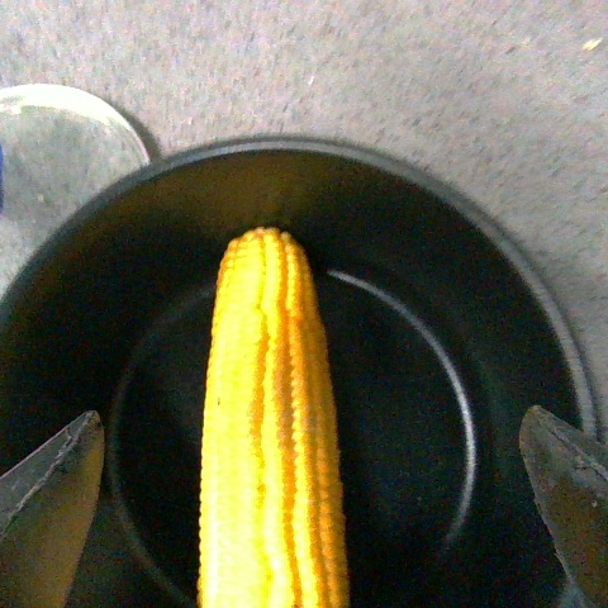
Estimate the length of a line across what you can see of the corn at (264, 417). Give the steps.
Physical size ~ 4.6 cm
Opposite edges: (203, 417), (336, 417)
Apparent size = 336 - 203 = 133 px
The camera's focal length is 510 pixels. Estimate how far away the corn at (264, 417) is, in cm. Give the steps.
Depth = focal length * physical size / apparent size = 510 * 4.6 / 133 = 17.6 cm
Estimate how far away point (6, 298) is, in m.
0.155
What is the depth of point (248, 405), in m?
0.164
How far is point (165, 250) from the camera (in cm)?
19.6
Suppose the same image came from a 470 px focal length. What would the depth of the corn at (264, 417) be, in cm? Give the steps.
Depth = focal length * physical size / apparent size = 470 * 4.6 / 133 = 16.3 cm
